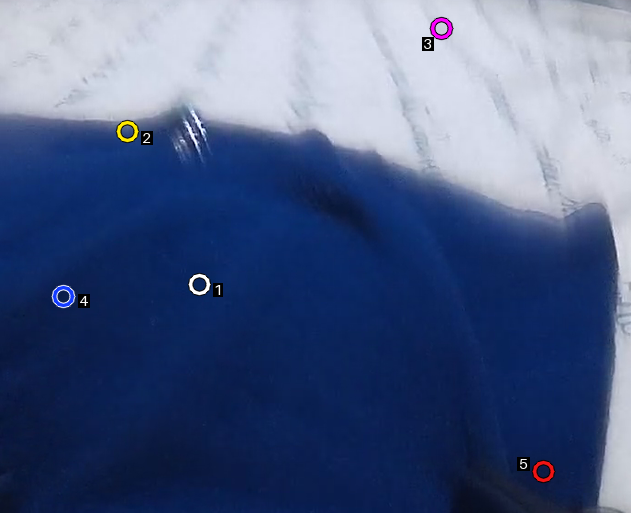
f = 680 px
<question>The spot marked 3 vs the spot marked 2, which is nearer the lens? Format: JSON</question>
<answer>{"answer": "spot marked 2"}</answer>
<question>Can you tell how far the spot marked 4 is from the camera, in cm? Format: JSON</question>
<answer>{"answer_cm": 16.7}</answer>
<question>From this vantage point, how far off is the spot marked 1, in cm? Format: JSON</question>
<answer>{"answer_cm": 18.2}</answer>
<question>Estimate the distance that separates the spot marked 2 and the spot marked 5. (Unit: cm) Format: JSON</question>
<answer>{"answer_cm": 24.9}</answer>
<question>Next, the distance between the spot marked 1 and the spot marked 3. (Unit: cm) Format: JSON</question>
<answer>{"answer_cm": 51.5}</answer>
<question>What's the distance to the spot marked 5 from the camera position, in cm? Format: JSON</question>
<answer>{"answer_cm": 15.7}</answer>
